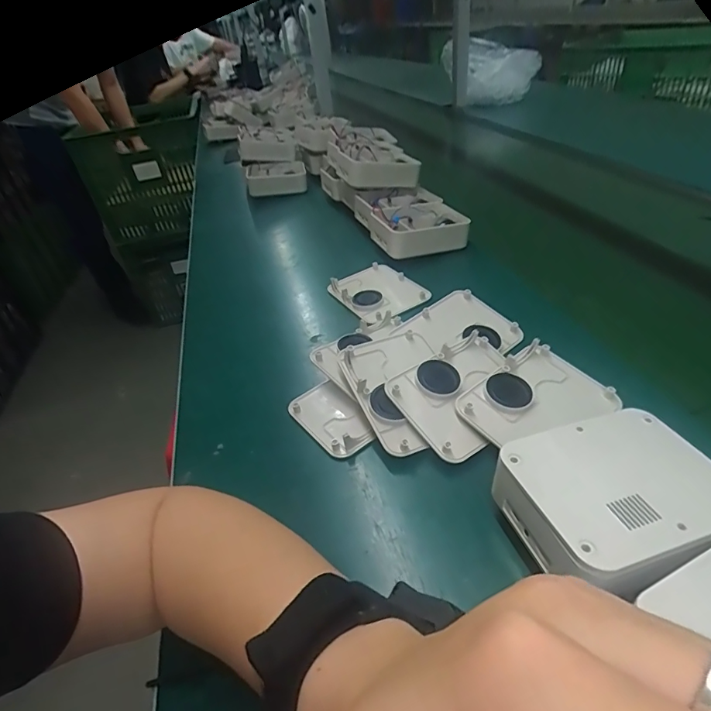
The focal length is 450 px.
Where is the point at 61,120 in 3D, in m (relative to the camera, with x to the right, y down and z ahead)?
(-1.242, -0.993, 1.900)

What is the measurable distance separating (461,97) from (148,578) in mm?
1600

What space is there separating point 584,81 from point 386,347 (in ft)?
6.375

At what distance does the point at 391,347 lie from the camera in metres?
0.456

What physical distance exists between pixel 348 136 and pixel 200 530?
823mm

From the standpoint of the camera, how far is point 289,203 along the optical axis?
972 mm

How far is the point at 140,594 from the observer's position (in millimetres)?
243

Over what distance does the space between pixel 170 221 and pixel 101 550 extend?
1762mm

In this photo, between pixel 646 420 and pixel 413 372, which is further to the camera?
pixel 413 372

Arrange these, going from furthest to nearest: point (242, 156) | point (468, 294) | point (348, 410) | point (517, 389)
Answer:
point (242, 156)
point (468, 294)
point (348, 410)
point (517, 389)

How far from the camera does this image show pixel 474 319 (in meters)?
0.499

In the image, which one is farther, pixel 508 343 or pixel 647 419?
pixel 508 343

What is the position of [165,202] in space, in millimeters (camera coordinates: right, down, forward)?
(-766, -616, 1812)

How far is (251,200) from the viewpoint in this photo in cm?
93.6

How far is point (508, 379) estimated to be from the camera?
403mm

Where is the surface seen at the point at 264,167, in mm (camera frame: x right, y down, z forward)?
(-211, -434, 1040)

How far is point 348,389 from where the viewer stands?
0.432 metres

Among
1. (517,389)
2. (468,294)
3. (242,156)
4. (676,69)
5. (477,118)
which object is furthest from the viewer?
(676,69)

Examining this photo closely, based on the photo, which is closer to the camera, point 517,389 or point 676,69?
point 517,389

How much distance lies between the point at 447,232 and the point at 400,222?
0.232ft

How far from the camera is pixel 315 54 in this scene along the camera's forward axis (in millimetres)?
1277

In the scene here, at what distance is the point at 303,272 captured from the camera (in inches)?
27.33

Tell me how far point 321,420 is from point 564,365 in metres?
0.235
